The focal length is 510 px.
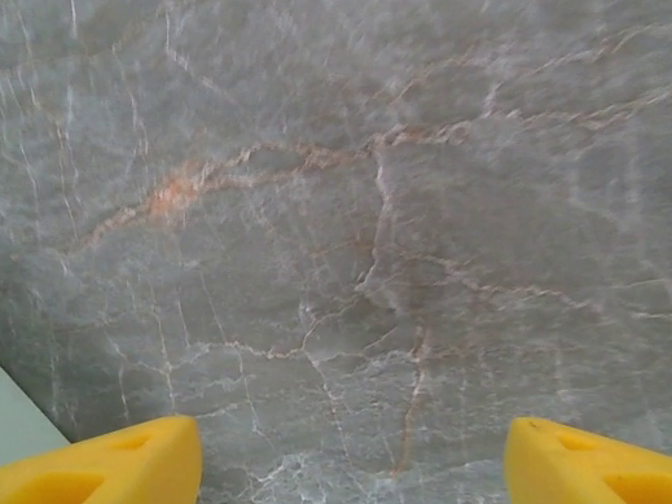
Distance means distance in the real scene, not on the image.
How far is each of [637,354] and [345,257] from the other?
0.085m

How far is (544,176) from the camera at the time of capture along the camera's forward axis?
0.460 feet

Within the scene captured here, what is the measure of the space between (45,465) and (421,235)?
102mm

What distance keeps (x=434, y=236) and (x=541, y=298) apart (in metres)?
0.034

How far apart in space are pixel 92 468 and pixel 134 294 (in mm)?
85

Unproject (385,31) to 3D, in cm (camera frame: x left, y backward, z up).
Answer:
(-1.4, -14.7, 6.4)

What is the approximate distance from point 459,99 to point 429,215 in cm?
3.5

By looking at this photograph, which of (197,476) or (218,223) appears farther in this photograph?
(218,223)

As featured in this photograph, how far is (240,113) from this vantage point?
150mm

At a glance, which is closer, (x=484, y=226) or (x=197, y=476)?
(x=197, y=476)

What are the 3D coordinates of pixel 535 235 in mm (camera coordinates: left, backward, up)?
(-56, -140, 5)

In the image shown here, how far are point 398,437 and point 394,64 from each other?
0.107m

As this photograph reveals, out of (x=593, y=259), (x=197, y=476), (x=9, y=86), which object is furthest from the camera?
(x=9, y=86)

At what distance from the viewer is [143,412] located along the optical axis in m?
0.149

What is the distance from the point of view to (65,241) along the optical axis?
154mm

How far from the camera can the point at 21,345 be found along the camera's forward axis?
15.4 centimetres

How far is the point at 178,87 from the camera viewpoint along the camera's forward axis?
15.3cm

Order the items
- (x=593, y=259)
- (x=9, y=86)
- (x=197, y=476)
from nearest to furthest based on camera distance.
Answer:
(x=197, y=476) < (x=593, y=259) < (x=9, y=86)

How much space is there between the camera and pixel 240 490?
0.145m

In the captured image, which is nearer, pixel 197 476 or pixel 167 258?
pixel 197 476

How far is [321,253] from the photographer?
146 millimetres

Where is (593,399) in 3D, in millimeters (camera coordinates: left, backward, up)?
(-71, -136, -40)

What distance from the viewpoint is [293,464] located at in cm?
14.4
